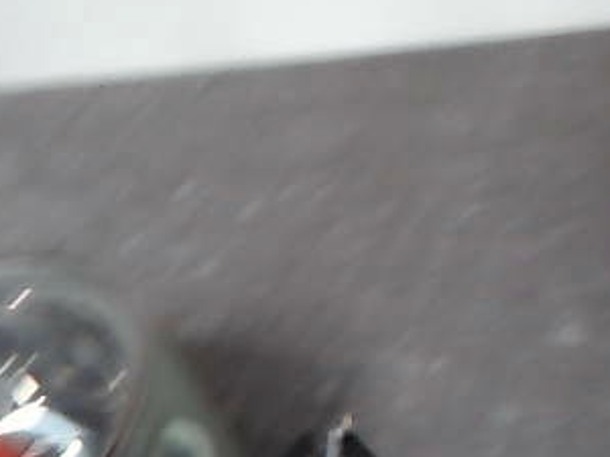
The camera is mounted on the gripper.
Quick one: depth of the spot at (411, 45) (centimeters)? Approximately 82.8 cm
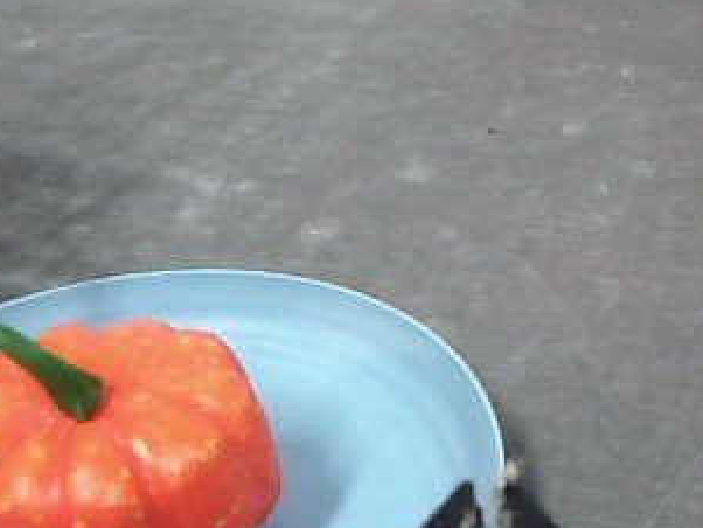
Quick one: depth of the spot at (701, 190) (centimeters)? Approximately 44.3 cm
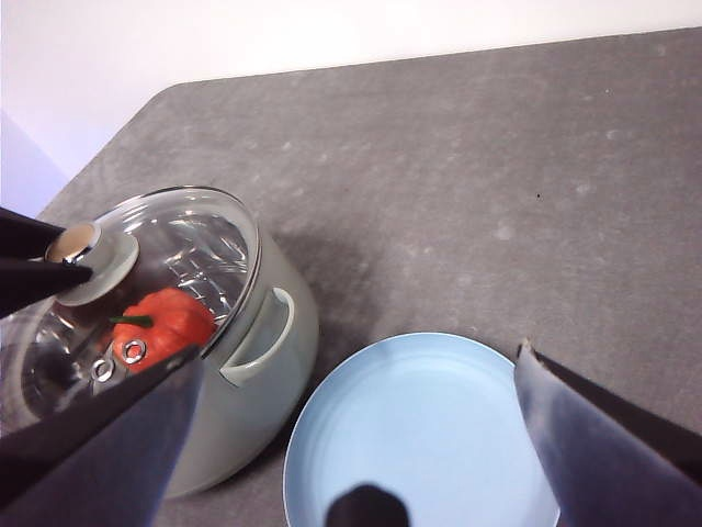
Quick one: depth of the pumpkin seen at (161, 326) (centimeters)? Approximately 39.8 cm
